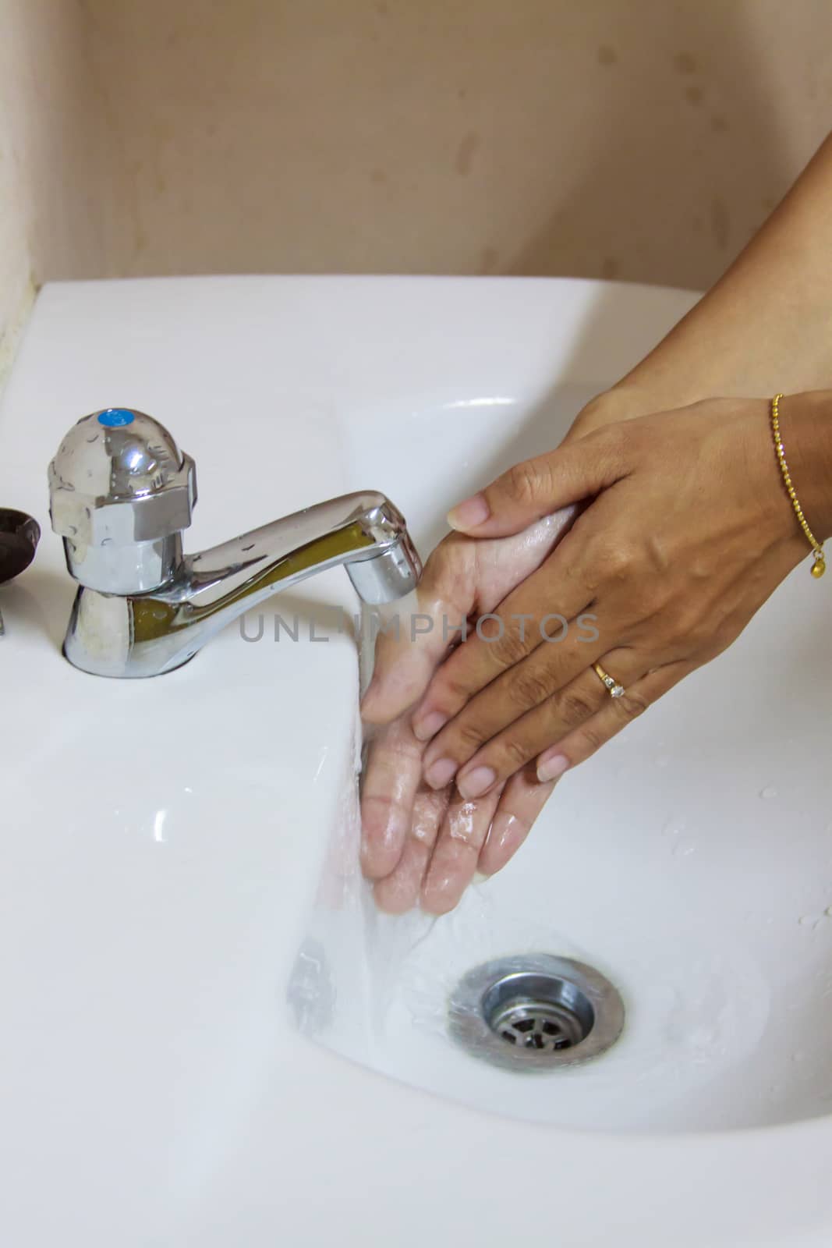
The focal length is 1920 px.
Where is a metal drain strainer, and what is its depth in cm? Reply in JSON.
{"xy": [536, 1012], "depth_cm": 72.1}
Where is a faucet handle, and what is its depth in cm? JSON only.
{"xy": [121, 499], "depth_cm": 57.6}
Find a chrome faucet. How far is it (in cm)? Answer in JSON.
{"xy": [174, 586], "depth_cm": 60.7}
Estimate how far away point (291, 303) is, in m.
0.83
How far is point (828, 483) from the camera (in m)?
0.71
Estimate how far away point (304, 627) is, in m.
0.66
